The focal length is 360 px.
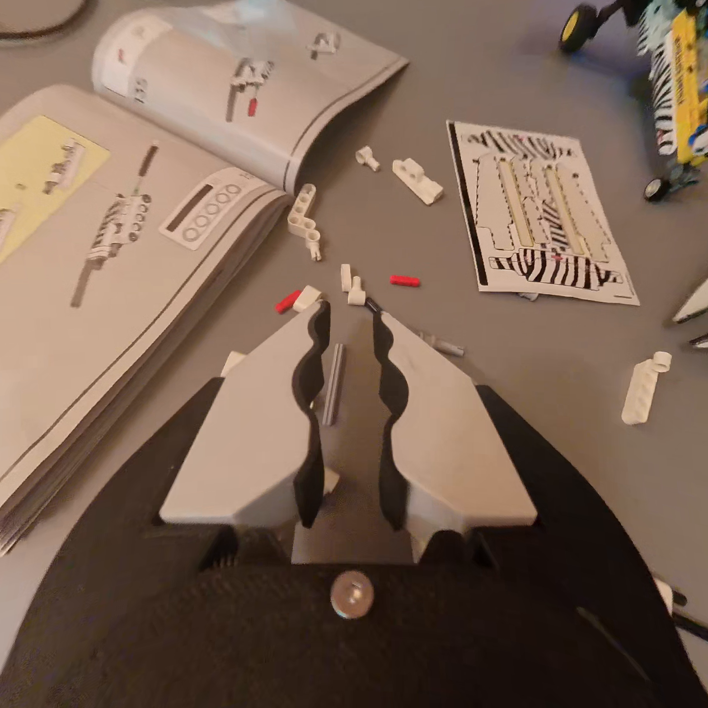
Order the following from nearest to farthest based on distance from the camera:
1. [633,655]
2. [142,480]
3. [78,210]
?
[633,655] < [142,480] < [78,210]

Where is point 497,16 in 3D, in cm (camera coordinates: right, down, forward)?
(13.1, -30.7, 32.2)

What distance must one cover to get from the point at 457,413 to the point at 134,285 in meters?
0.143

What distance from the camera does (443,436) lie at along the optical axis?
0.261 ft

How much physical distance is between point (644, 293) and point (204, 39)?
0.980 ft

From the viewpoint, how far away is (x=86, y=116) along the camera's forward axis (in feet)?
0.584

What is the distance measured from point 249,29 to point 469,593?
318 millimetres

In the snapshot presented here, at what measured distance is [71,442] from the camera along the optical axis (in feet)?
0.440

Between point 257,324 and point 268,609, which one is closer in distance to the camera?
point 268,609

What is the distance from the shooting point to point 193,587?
0.170ft

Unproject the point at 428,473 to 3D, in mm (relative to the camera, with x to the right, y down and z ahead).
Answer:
(15, 23, 72)

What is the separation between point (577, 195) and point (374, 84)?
15.6 centimetres

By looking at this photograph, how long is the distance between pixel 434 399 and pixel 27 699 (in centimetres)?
8.0

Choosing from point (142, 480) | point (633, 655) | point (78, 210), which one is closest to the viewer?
point (633, 655)

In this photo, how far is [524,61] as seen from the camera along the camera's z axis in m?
0.300

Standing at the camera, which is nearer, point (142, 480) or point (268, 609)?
point (268, 609)

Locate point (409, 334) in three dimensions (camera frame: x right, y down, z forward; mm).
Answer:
(18, -6, 115)

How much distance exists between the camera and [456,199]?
0.746 ft

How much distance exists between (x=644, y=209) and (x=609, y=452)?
184 millimetres

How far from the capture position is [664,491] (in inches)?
6.88

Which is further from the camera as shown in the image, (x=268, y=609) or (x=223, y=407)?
(x=223, y=407)

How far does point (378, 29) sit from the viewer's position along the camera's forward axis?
28.5 centimetres

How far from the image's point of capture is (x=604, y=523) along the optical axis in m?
0.063
